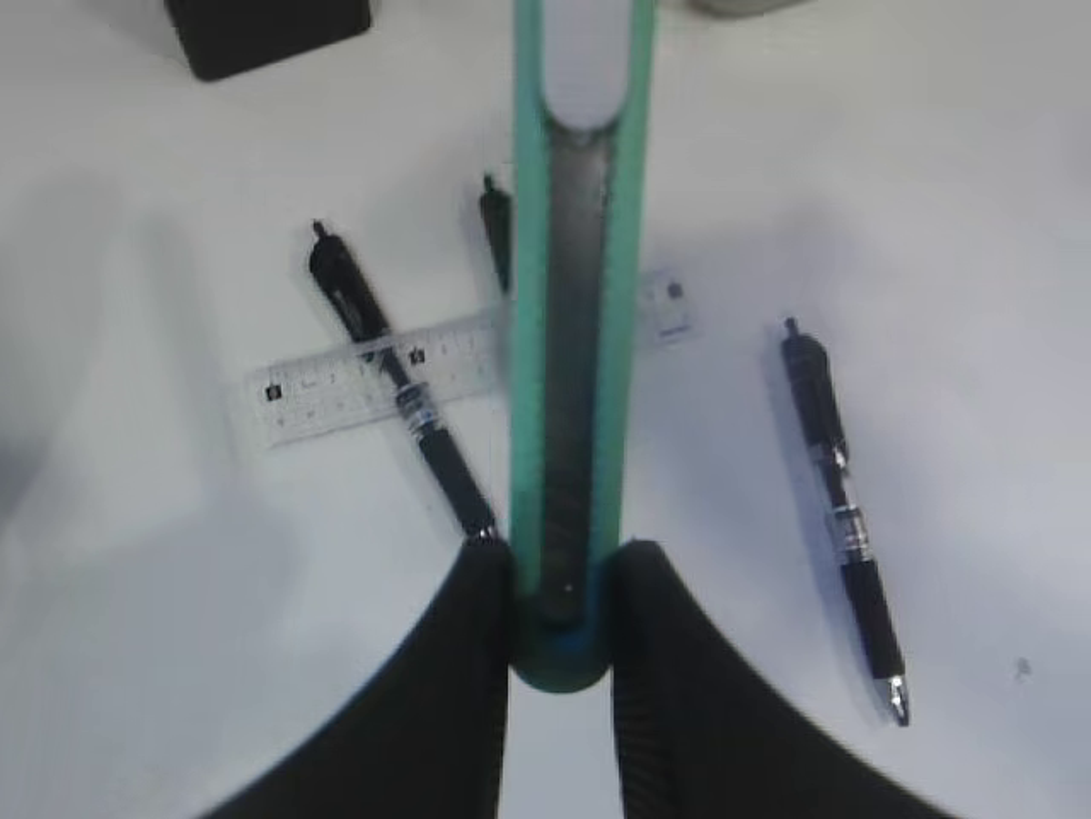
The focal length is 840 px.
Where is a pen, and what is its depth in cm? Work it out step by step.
Pixel: (805, 357)
Edge pixels: (795, 320), (901, 726)
Span in pixels = √((901 − 795)² + (726 − 320)²) = 420 px
Physical span ≈ 14.7 cm
Distance = focal length × physical span / span in pixels = 840 × 14.7 / 420 = 29.4 cm
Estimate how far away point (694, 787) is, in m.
0.065
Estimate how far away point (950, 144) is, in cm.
36.6
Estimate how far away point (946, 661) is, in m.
0.293
